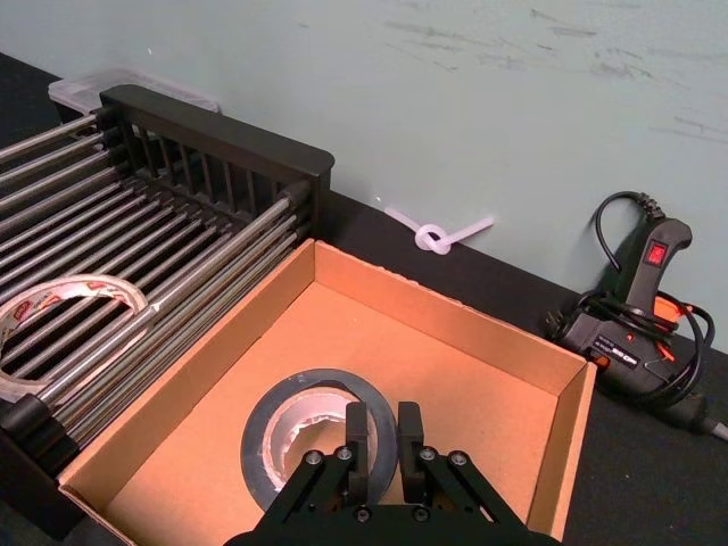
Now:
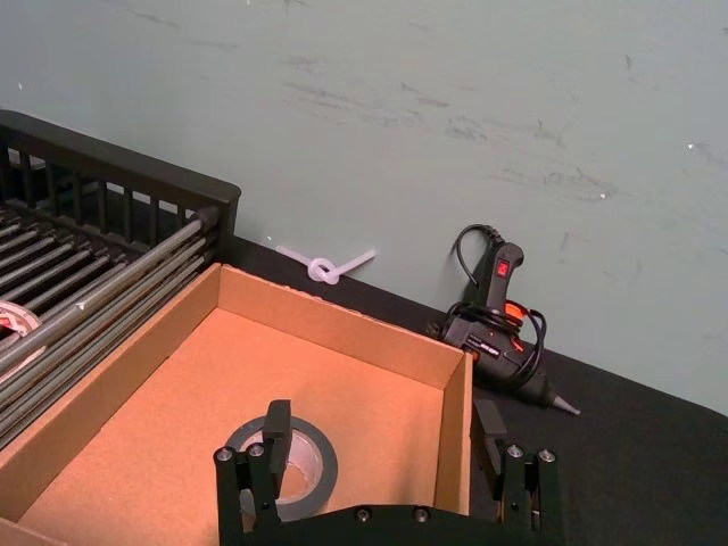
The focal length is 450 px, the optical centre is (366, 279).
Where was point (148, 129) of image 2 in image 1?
[255, 86]
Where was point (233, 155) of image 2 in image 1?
[337, 110]
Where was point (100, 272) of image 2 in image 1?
[208, 243]
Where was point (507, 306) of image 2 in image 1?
[658, 301]
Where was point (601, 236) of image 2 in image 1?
out of view
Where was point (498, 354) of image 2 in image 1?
[636, 363]
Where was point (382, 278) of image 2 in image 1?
[501, 247]
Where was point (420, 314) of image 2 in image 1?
[543, 294]
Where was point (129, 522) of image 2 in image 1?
[206, 511]
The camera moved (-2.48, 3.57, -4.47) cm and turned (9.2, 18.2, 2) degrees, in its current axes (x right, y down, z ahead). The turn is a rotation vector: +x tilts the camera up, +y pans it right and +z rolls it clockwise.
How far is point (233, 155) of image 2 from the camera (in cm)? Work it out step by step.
Match in image 1: (337, 110)
Lens distortion: small
Corrected for the turn = (337, 110) rotated by (-9.2, -18.2, -2) degrees = (185, 183)
Parallax in x = 185 - 233 = -48 px
Pixels from centre = 185 - 366 = -181 px
Depth = (focal length * move right - pixels from centre * move ahead) / parallax = (450 * (-2.48) - (-181) * (-4.47)) / (-48) = (-1116 - 809.07) / (-48) = -1925.07 / (-48) = 40.1 cm
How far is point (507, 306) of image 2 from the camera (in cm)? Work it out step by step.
Match in image 1: (658, 301)
Lens distortion: small
Corrected for the turn = (658, 301) rotated by (-9.2, -18.2, -2) degrees = (489, 360)
Parallax in y = 360 - 306 = 54 px
Pixels from centre = 360 - 279 = 81 px
Depth = (focal length * move down - pixels from centre * move ahead) / parallax = (450 * 3.57 - 81 * (-4.47)) / 54 = (1606.5 - (-362.07)) / 54 = 1968.57 / 54 = 36.5 cm
